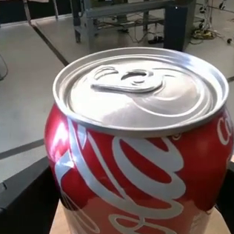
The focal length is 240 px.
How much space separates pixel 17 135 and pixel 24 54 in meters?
1.71

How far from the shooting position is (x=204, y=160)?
0.07 m

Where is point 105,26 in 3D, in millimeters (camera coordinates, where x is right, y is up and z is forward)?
(-159, 1262, 3372)

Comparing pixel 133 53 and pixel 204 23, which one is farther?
pixel 204 23

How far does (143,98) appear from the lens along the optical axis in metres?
0.07

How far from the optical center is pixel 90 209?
75 mm

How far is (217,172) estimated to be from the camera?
7.3 cm

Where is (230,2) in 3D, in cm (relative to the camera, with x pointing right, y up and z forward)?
(227.7, 228.9, 480.5)

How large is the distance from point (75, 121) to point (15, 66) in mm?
3091

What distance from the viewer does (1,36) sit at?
3866 millimetres

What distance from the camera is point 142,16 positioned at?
355.9 cm

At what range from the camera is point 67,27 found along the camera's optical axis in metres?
4.11

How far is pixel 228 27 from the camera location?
149.68 inches

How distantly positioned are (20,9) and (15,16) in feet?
0.51

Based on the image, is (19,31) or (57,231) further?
(19,31)

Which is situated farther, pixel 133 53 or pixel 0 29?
pixel 0 29

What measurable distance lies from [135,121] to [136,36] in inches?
141.92
